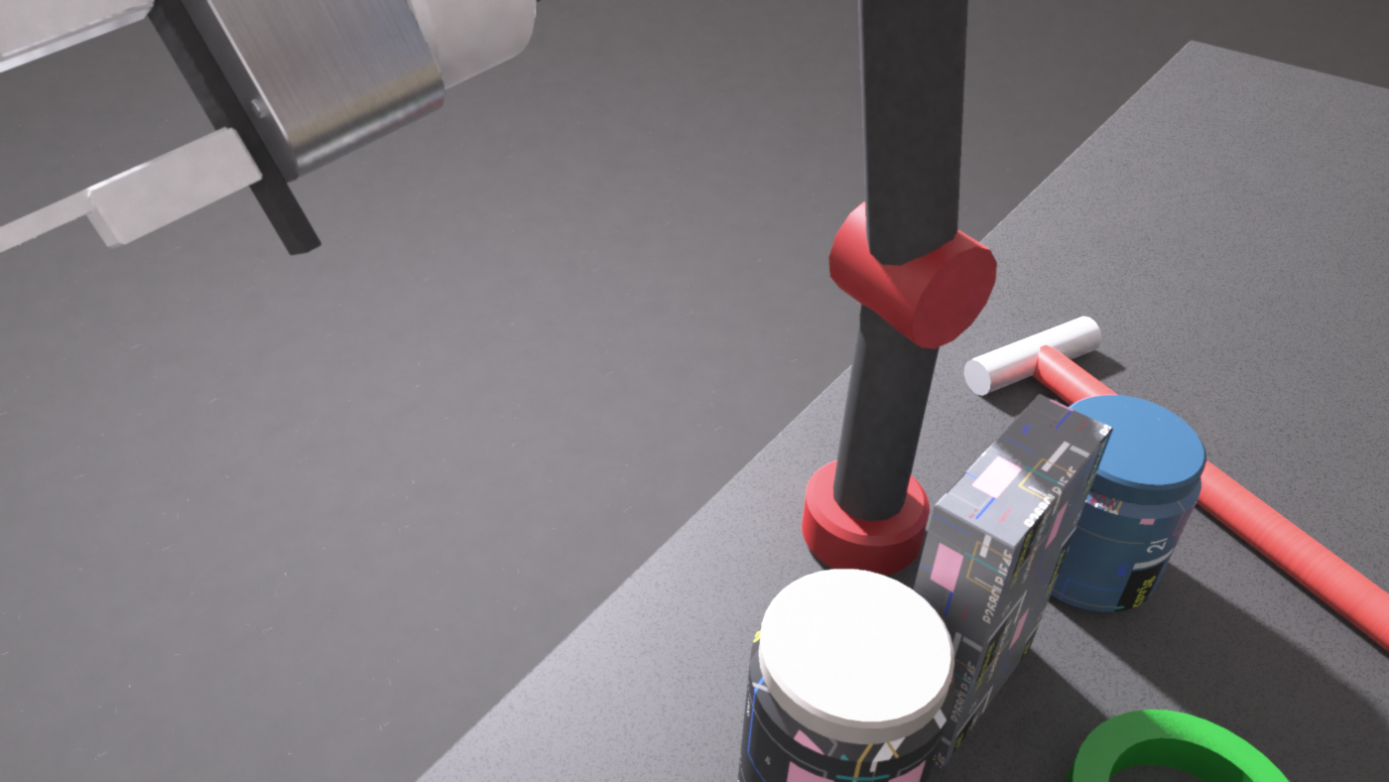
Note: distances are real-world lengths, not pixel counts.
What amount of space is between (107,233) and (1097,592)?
1.684 feet

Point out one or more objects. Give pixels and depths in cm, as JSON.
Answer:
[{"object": "box", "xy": [1005, 549], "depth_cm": 42.3}]

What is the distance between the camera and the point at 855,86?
3.044m

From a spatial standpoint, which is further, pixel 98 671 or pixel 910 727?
pixel 98 671

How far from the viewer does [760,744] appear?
0.451 metres

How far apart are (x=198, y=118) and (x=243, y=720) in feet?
6.313

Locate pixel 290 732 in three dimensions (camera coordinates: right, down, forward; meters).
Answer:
(-0.536, 0.453, 1.393)

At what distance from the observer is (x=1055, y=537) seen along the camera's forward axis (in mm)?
484

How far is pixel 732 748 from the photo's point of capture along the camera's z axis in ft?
1.740

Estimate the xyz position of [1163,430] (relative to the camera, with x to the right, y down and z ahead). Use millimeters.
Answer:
(255, 21, 572)

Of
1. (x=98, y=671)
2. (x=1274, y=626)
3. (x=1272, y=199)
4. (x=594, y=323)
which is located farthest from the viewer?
(x=594, y=323)

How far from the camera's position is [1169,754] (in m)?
0.523

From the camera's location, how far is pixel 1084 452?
1.526ft

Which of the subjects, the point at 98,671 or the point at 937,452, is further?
the point at 98,671

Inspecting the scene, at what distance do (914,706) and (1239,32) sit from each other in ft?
12.258

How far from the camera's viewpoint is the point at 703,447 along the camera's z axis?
1845mm

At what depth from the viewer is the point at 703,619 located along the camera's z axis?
592mm

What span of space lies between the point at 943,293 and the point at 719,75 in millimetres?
2728
